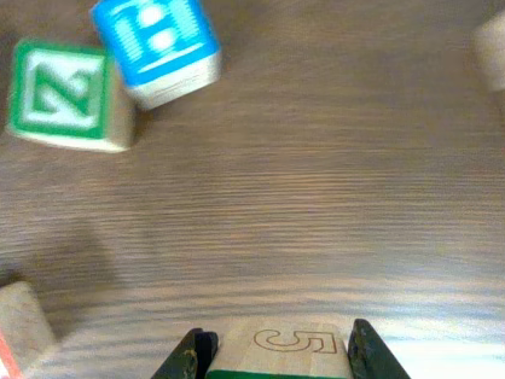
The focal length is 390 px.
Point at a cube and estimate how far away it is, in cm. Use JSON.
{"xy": [152, 24], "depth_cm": 12.8}
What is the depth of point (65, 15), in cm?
15.3
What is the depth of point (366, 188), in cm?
17.0
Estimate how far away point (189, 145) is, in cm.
16.0
